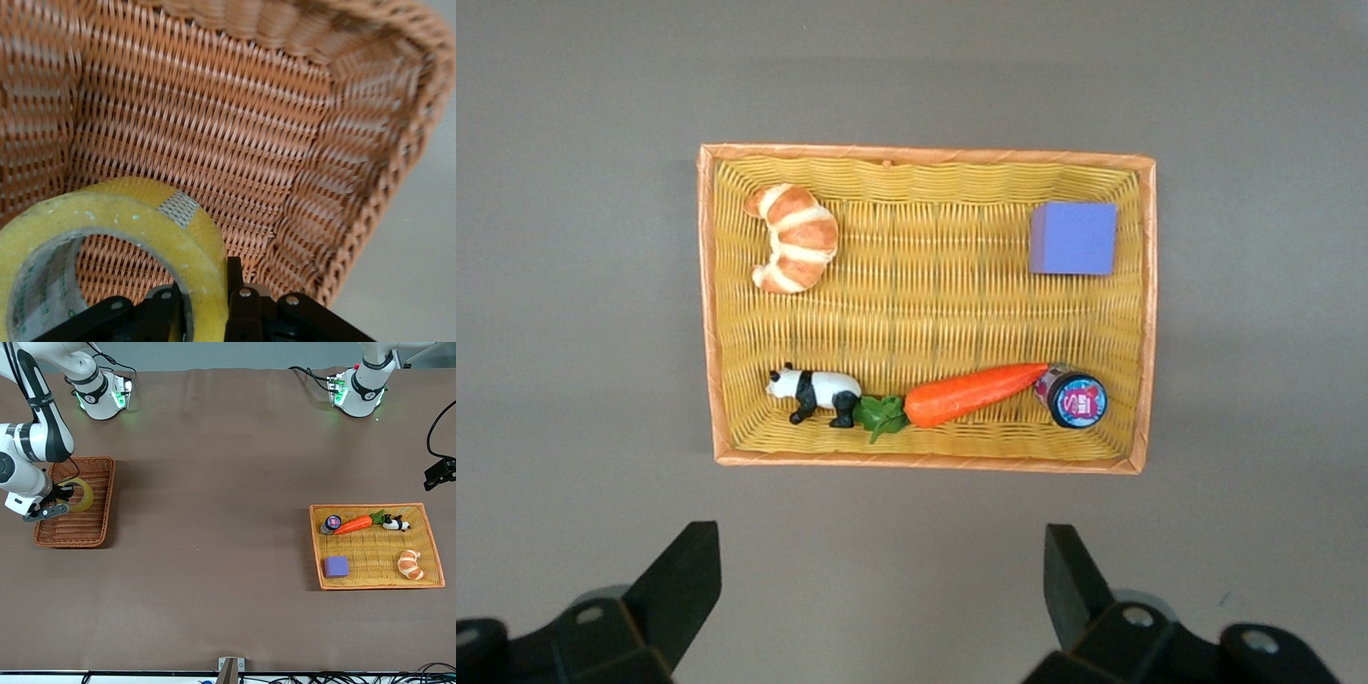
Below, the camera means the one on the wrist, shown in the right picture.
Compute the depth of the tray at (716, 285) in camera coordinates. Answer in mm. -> I'd estimate 490 mm.
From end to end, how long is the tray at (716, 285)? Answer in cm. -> That's around 39.7 cm.
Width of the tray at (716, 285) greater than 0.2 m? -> yes
